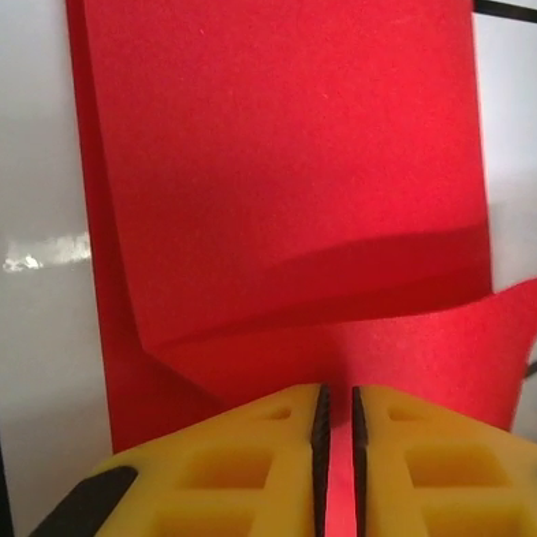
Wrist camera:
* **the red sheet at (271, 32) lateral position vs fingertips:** left: 0.5 in
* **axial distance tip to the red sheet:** 1.3 in
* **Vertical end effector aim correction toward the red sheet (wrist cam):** up
